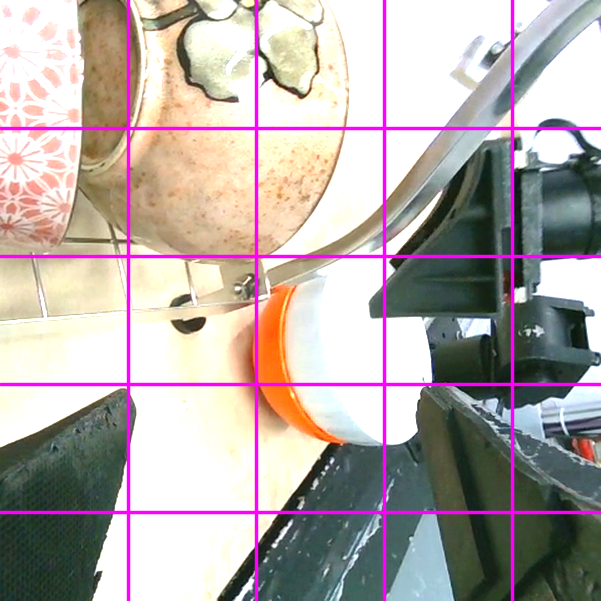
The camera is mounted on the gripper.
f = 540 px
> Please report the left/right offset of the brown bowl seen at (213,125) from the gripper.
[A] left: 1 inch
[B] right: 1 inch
A
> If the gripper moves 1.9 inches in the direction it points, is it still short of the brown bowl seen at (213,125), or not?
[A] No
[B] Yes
B
